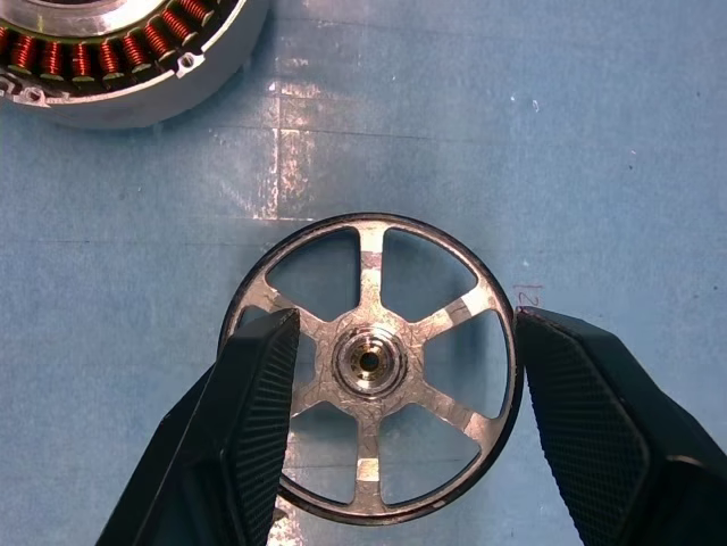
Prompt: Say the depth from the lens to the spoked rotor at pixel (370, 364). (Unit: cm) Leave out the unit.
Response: 11.0

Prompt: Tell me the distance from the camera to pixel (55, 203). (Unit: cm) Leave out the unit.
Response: 12.9

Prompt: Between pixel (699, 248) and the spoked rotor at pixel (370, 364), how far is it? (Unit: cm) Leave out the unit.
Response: 12.7

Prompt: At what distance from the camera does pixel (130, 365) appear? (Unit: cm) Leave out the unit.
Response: 13.5

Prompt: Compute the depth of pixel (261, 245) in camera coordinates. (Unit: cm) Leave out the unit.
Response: 13.7

